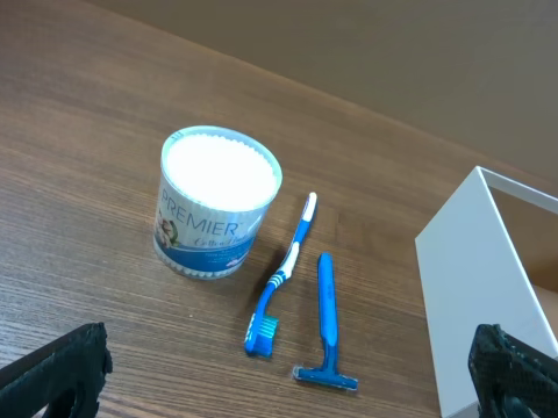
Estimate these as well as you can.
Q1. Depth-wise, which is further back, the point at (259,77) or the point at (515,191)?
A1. The point at (259,77) is the more distant one.

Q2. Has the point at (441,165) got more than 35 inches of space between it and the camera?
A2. No

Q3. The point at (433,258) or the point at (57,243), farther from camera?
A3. The point at (433,258) is the farther one.

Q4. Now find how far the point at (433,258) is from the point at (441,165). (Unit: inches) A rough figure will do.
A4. It's about 9 inches.

